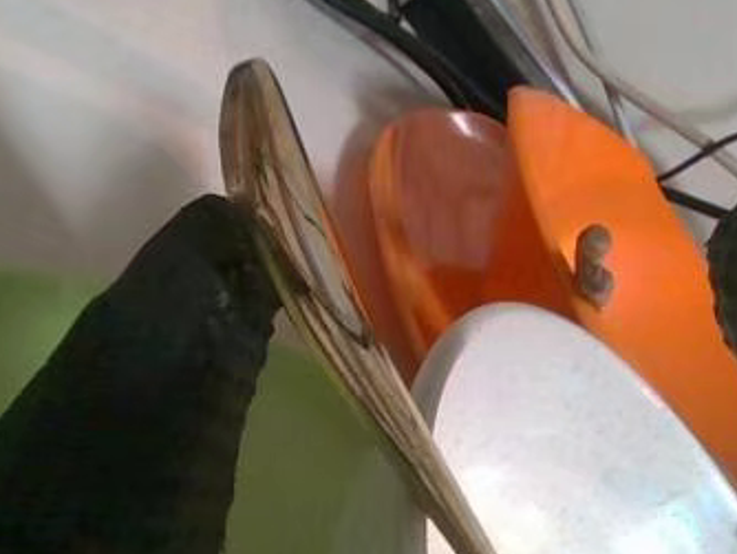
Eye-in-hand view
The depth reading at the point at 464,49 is 43.6 cm.
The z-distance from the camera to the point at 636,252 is 38.3 cm.
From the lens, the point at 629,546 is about 20.2 cm away.
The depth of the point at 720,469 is 20.9 cm.
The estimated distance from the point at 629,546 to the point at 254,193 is 14.5 cm.
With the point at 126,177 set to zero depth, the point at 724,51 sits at 23.7 cm.
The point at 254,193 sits 9.5 cm from the camera.
